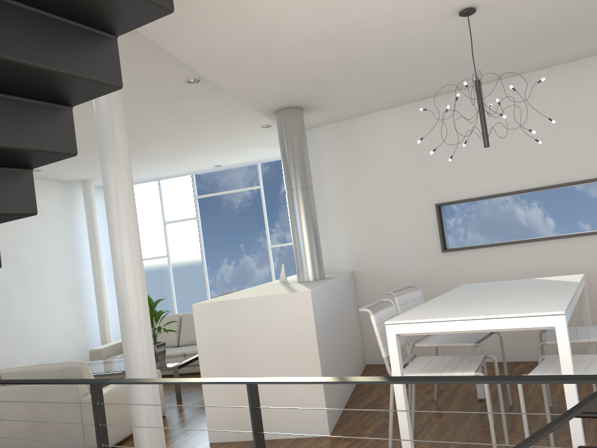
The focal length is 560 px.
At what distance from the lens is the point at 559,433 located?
280 centimetres

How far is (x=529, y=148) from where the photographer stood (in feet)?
14.2

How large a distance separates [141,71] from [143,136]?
72.2 inches

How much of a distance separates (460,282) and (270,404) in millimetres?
2057

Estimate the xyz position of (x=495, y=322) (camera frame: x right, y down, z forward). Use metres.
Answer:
(0.76, 0.38, 2.16)

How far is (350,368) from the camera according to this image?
4.21 meters

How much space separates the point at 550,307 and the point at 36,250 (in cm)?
613

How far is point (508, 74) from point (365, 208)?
62.2 inches

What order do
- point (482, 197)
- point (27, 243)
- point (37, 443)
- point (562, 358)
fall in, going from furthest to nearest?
point (27, 243) > point (482, 197) > point (37, 443) > point (562, 358)

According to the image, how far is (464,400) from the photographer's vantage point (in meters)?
3.56

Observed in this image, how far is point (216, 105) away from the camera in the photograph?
4812 millimetres

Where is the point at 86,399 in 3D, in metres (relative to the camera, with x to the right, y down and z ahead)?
(-1.34, 1.10, 3.53)

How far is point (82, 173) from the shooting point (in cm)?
698

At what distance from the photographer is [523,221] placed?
4.44 metres

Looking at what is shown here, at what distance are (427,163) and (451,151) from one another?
0.22 meters

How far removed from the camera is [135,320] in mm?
2752

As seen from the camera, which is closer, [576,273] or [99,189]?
[576,273]

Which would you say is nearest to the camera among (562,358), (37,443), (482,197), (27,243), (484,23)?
(562,358)

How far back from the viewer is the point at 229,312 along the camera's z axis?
11.1 ft

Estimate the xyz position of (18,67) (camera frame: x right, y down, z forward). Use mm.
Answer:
(-753, -419, 1521)

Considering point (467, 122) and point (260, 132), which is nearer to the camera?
point (467, 122)

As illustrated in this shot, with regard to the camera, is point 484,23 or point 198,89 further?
point 198,89

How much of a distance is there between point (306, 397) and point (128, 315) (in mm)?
1159
